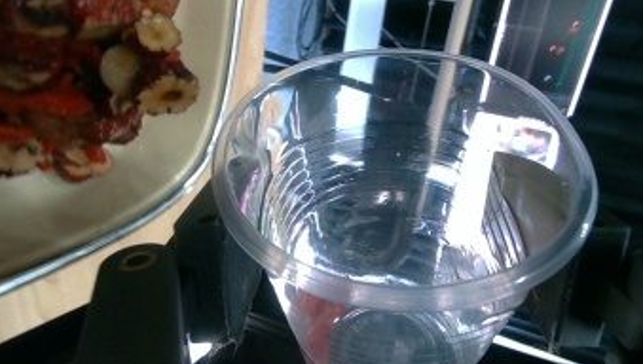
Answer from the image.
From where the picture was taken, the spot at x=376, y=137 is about 144 mm away.
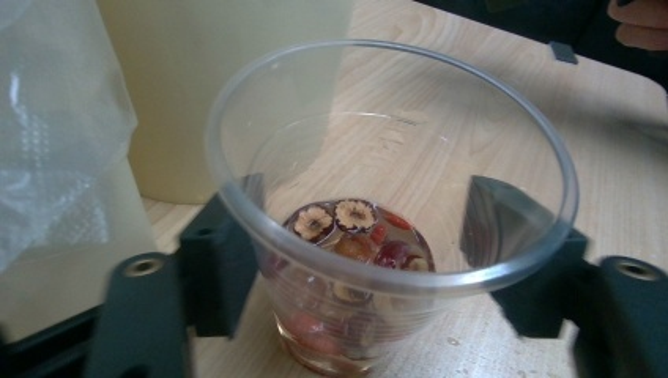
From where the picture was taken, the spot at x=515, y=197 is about 80 mm away.
